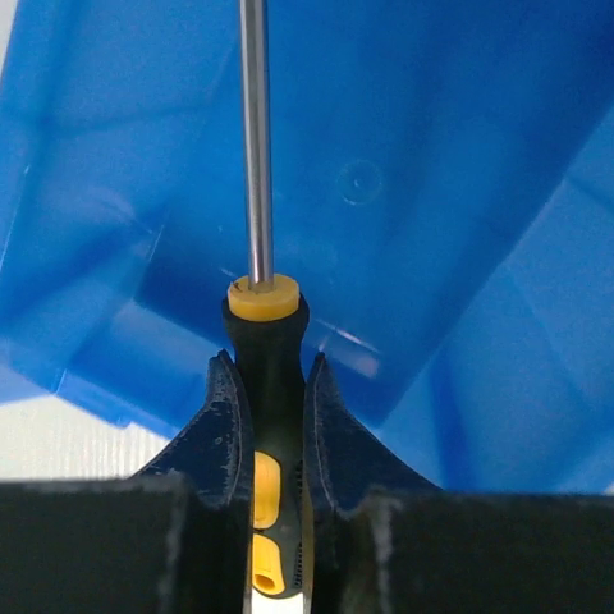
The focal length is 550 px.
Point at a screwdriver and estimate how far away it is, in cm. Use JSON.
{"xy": [266, 314], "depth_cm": 11.9}
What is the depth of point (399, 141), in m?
0.202
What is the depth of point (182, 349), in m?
0.236
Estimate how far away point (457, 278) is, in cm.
21.8
